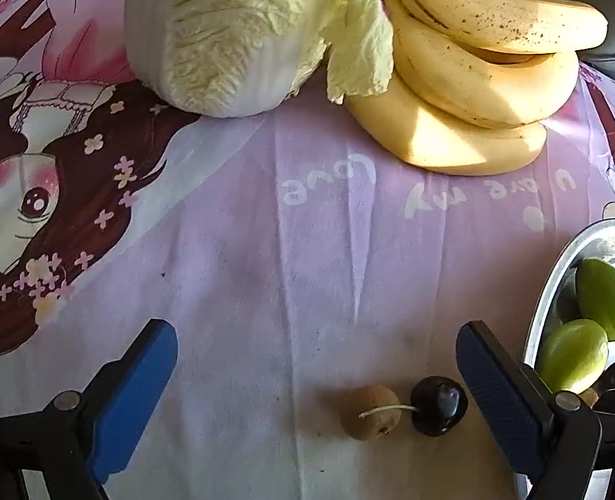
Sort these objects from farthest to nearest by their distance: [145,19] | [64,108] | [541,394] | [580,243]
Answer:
1. [64,108]
2. [580,243]
3. [145,19]
4. [541,394]

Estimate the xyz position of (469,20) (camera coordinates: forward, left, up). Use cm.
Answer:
(14.3, -8.0, 11.2)

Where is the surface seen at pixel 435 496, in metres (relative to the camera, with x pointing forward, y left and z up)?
(0.142, -0.060, -0.120)

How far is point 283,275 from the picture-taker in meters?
0.173

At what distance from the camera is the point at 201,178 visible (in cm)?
18.7

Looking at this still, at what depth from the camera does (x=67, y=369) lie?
0.143 m

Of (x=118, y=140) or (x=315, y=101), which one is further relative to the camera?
(x=315, y=101)

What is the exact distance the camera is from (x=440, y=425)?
5.67 inches

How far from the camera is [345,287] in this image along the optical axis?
0.175m

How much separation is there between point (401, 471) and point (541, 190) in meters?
0.197

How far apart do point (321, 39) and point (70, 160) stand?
15.5cm

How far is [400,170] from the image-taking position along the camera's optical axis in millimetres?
205

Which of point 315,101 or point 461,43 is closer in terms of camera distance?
point 461,43

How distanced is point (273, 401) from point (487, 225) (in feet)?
0.499

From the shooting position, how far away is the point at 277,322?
16.6cm

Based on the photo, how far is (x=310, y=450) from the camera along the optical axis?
0.147 meters

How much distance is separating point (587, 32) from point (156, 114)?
0.916 feet

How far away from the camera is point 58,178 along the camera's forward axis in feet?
0.572

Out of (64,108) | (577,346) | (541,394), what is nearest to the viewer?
(541,394)

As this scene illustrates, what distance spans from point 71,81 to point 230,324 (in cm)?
20.1

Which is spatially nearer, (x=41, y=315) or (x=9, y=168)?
(x=41, y=315)

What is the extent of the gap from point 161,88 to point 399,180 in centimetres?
14.0

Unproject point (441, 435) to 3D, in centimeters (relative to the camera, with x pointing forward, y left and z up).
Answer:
(14.5, -6.0, -8.5)
